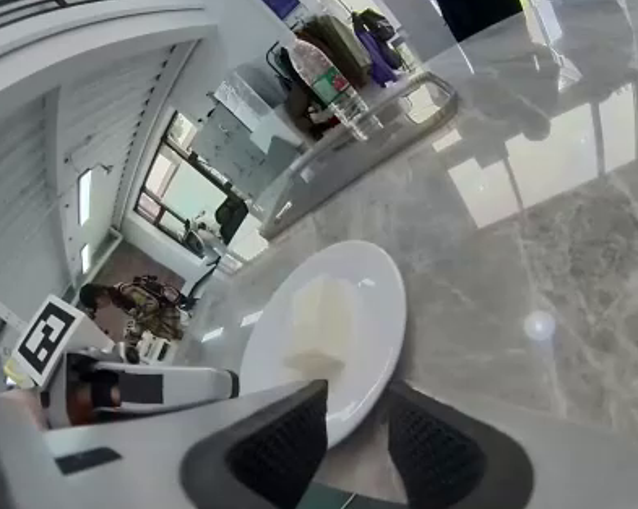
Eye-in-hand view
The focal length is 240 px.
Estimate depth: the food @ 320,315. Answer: 0.161m.
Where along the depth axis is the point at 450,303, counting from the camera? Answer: 0.108m.
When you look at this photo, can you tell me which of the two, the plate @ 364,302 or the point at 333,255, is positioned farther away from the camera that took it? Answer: The point at 333,255.
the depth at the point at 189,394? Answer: 0.137m.
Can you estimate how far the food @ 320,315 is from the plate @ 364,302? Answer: 0.032m.
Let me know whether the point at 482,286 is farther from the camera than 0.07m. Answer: Yes.
